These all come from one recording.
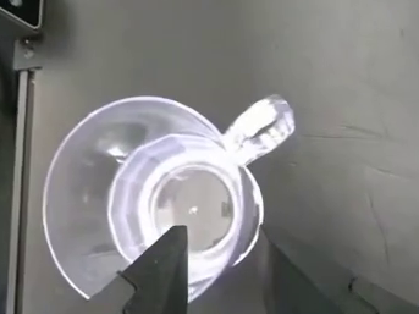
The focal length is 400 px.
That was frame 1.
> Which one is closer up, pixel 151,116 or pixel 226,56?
Pixel 151,116.
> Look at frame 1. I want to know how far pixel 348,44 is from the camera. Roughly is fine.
21 cm.
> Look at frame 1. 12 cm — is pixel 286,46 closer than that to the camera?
Nope.
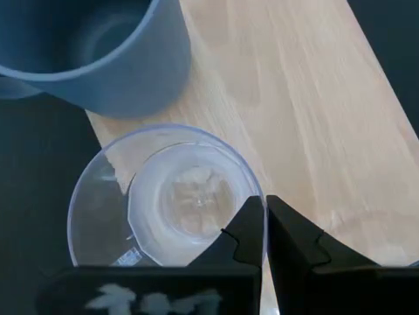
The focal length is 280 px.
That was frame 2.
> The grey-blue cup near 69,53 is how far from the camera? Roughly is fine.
19 cm.
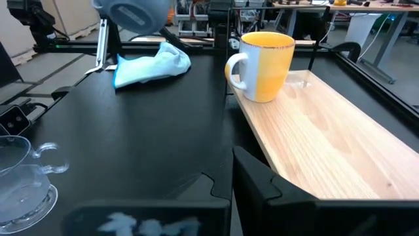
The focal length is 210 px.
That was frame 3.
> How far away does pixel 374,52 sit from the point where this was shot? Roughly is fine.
312 cm.
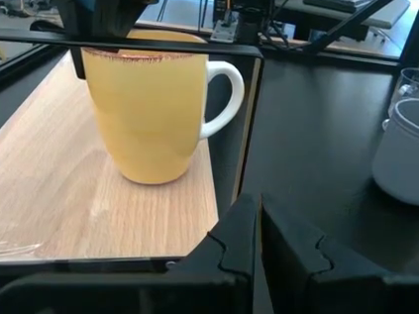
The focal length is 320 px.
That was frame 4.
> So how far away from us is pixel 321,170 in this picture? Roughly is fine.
37 cm.
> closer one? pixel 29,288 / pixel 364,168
Pixel 29,288.
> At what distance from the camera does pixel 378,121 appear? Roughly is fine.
49 cm.
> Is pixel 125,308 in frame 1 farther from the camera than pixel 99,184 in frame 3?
Nope.
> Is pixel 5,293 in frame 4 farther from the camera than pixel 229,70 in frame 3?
Nope.
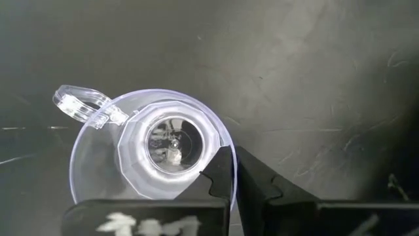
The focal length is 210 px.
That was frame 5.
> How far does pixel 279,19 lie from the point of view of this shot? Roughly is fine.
18 cm.
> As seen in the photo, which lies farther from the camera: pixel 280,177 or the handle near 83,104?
The handle near 83,104.
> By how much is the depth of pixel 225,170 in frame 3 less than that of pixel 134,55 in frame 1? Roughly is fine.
16 cm.
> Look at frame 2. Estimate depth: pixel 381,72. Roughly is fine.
19 cm.
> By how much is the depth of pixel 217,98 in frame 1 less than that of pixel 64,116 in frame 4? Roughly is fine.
11 cm.
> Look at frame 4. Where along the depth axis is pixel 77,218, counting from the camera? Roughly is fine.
23 cm.
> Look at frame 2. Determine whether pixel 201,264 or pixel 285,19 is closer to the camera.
Pixel 201,264.
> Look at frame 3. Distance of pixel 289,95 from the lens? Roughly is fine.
41 cm.
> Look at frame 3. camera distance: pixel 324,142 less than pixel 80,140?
Yep.
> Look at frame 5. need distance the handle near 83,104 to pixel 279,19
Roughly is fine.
18 cm.
